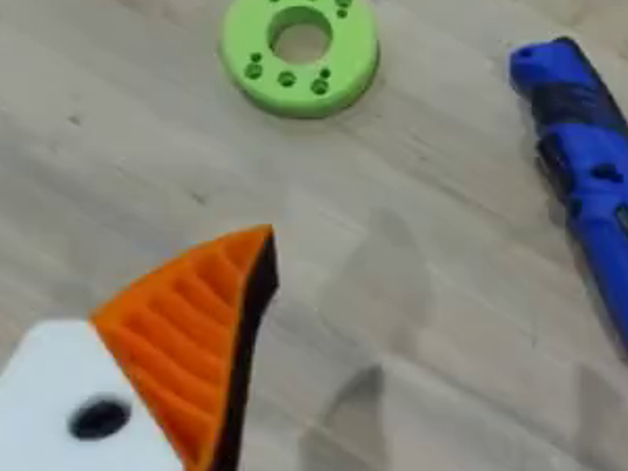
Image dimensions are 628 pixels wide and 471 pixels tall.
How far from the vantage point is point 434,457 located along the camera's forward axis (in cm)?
40.5

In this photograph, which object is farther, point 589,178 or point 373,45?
point 373,45

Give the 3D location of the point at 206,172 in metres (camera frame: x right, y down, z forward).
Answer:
(-0.060, -0.036, 0.451)

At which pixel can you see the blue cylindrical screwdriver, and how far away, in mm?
(597, 185), 393 mm

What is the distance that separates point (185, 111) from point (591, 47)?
0.25m

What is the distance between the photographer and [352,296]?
0.43 meters

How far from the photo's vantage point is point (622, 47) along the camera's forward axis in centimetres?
45.4

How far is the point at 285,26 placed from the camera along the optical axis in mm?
465

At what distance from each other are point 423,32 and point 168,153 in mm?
169

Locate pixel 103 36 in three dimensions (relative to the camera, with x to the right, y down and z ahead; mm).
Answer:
(-123, -119, 476)

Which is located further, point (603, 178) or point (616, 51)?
point (616, 51)

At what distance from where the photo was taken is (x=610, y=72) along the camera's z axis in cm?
45.0

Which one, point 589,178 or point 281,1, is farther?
point 281,1

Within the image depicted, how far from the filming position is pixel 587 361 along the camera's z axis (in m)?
0.41

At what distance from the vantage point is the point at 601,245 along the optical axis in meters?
0.39

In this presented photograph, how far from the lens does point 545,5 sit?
1.523 ft

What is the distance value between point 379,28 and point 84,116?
179 millimetres

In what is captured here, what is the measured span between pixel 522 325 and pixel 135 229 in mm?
221
